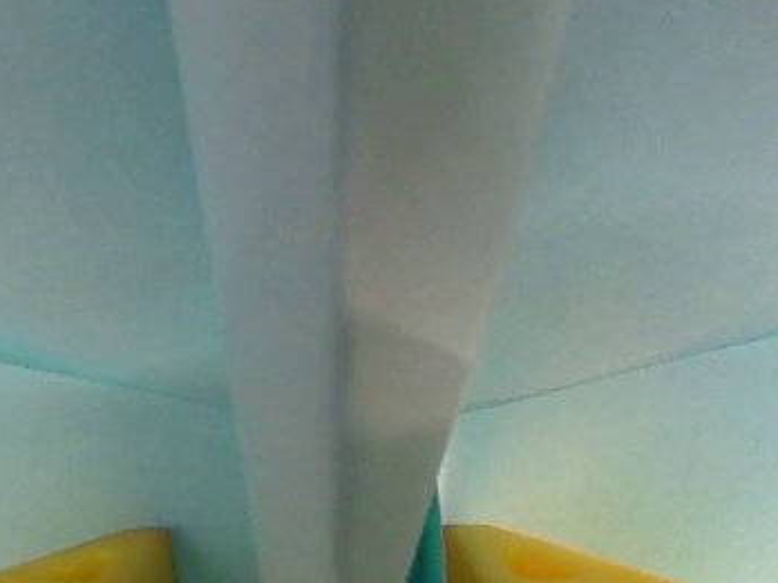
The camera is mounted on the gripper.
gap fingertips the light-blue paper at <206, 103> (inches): 2
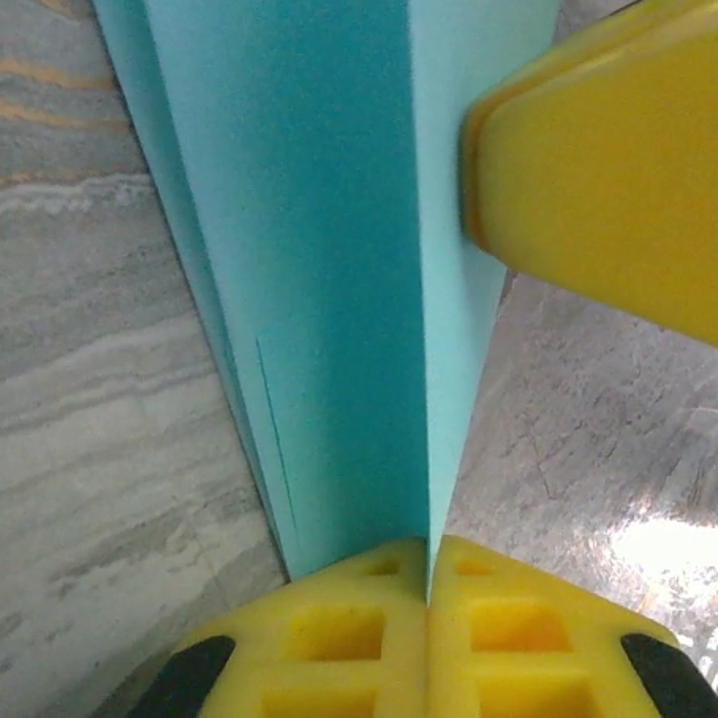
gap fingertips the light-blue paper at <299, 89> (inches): 3
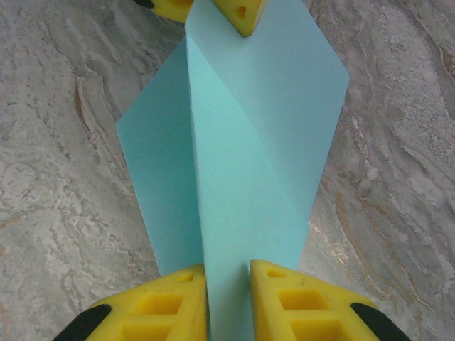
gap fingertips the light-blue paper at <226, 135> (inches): 2
